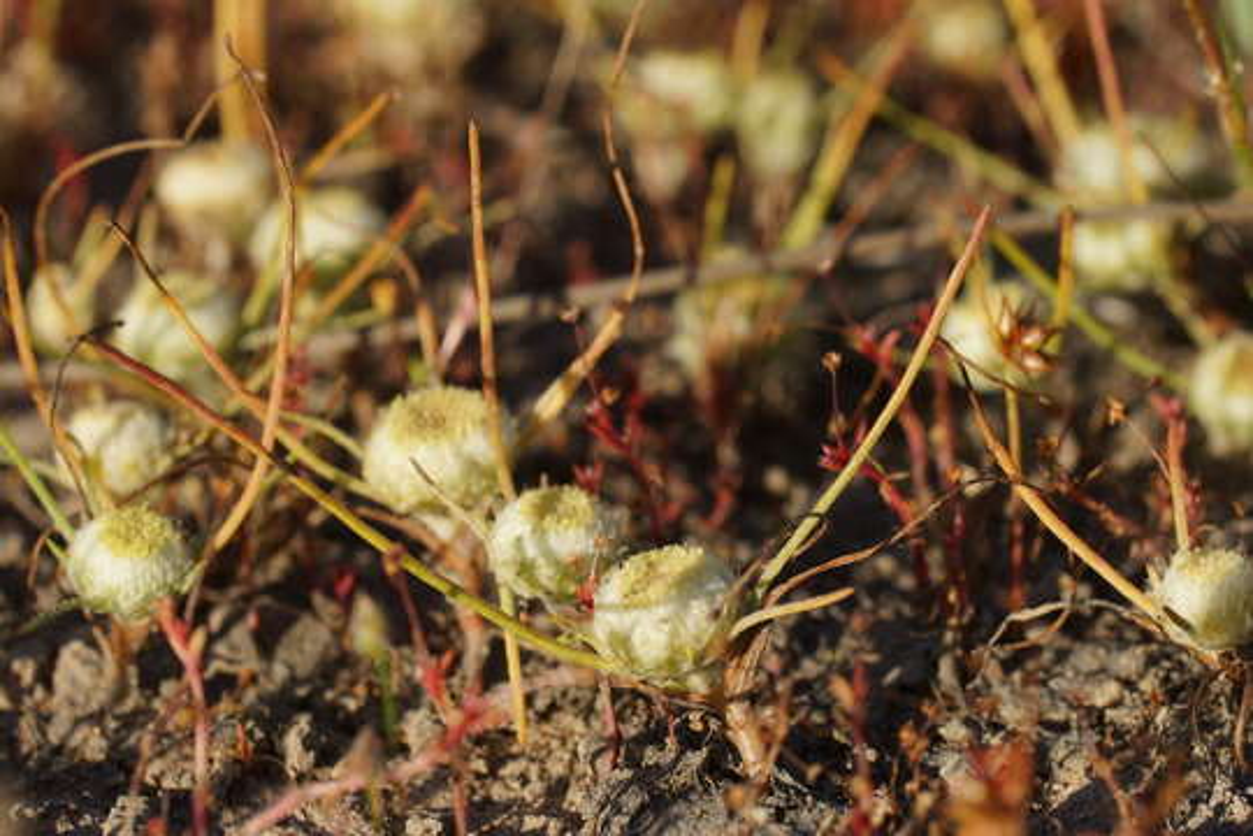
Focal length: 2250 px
<question>I want to know how far the round flower head at x=1149, y=159 is from the cluster of flower heads at x=551, y=539. Roughly is fine.</question>
<answer>6cm</answer>
<question>Distance of the thin stem at x=882, y=416 relative to the surface at x=748, y=444? Roughly is fine.</question>
<answer>4cm</answer>
<question>Let me check the distance from the surface at x=1017, y=147 to the surface at x=414, y=126. Roughly is fine.</question>
<answer>5cm</answer>
<question>Estimate depth: the round flower head at x=1149, y=159. Roughly is fine.</question>
<answer>16cm</answer>
<question>Please compare the surface at x=135, y=19 and the cluster of flower heads at x=551, y=539 and say which is nearer to the camera.</question>
<answer>the cluster of flower heads at x=551, y=539</answer>
<question>From the camera's point of view, is the thin stem at x=882, y=416 or the surface at x=748, y=444 farther away?</question>
<answer>the surface at x=748, y=444</answer>
<question>Can you tell if the surface at x=1017, y=147 is more than 40cm away from the camera? (Y/N)</question>
<answer>N</answer>
